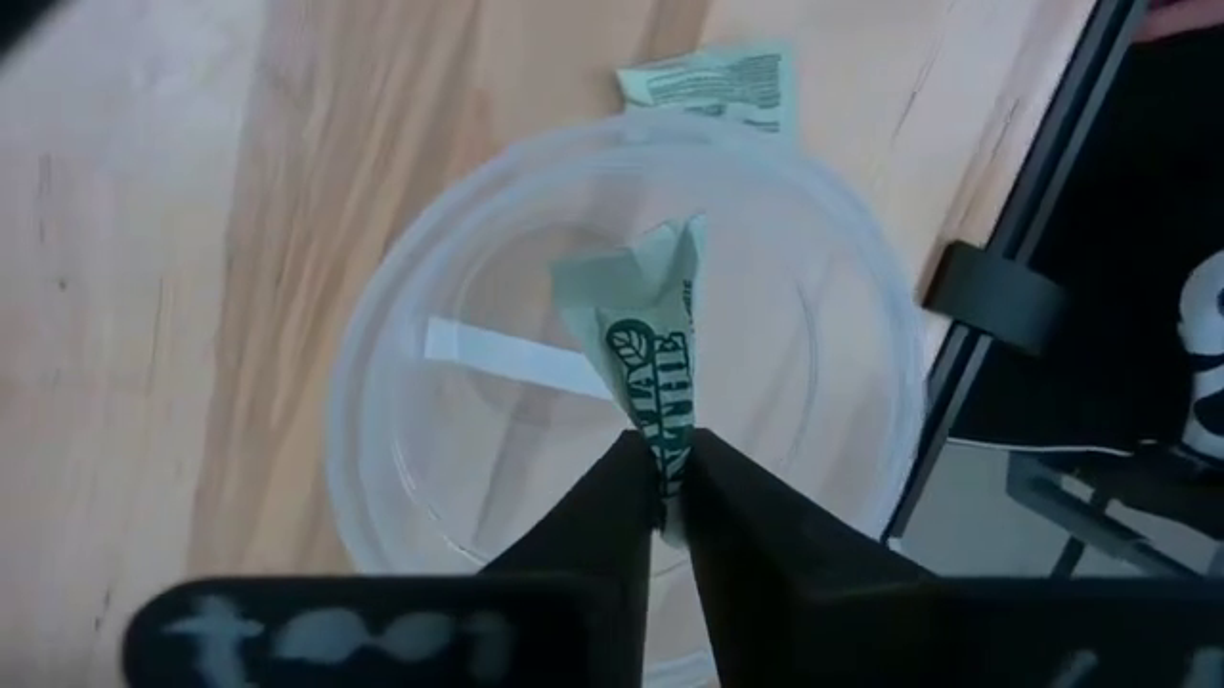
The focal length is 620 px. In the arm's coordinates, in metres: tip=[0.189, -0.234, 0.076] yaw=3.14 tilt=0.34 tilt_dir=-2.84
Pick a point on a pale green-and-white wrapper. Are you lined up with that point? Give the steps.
Pale green-and-white wrapper: at (639, 344)
Where the gripper would land: (567, 354)
Gap right in the picture ≈ -0.006 m, ignoring height (the point only appears right of the landing spot because of the viewpoint)
Gap up in the picture ≈ 0.022 m
Picture right, in the arm's axes = (cos(yaw), sin(yaw)) = (cos(3.14), sin(3.14)) = (-1.000, 0.002)
Picture up, in the arm's axes = (-sin(yaw), cos(yaw)) = (-0.002, -1.000)
Move = gap right × picture right + gap up × picture up = -0.006 × (-1.000, 0.002) + 0.022 × (-0.002, -1.000) = (0.006, -0.022) m
Goal = tip + move = (0.189, -0.234) + (0.006, -0.022) = (0.195, -0.256) m
Distance to move = √(0.006² + (-0.022)²) = 0.023 m
Lined up (within 0.02 m)? 0.023 ≥ 0.02, so no
